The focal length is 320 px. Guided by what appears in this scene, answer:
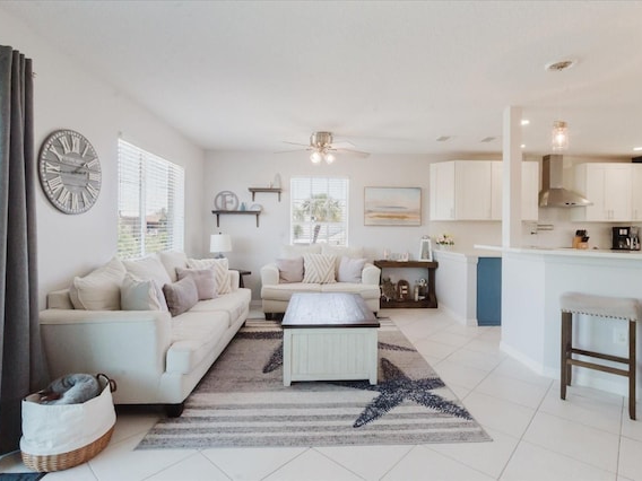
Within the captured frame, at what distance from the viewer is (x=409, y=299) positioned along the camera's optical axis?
5060mm

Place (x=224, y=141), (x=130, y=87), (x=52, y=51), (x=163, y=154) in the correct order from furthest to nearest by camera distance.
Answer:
(x=224, y=141), (x=163, y=154), (x=130, y=87), (x=52, y=51)

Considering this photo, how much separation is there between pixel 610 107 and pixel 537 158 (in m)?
2.19

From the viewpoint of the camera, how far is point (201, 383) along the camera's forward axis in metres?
2.56

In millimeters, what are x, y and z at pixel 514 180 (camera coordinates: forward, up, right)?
(3139, 608, 1949)

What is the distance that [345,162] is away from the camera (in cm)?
521

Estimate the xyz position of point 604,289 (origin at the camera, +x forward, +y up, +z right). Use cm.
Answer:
(241, -38, 219)

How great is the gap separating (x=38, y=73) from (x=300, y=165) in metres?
3.41

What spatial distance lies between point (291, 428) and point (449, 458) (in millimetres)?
914

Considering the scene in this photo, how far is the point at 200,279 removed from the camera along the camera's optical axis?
3.50 meters

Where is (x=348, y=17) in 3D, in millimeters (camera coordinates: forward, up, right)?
(1848, 1305, 163)

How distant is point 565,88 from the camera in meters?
2.71

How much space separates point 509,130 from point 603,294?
1.73 metres

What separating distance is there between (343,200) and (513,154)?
8.72 ft

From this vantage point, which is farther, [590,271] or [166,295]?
[166,295]

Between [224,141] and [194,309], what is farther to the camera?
[224,141]

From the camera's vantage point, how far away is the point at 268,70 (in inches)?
98.0

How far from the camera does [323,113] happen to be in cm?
339

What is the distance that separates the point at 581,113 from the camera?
10.7 ft

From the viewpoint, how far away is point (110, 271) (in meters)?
2.58

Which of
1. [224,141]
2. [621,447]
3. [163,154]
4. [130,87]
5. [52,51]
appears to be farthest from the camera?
[224,141]

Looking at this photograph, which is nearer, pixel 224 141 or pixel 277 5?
pixel 277 5

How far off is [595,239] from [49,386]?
23.5 feet
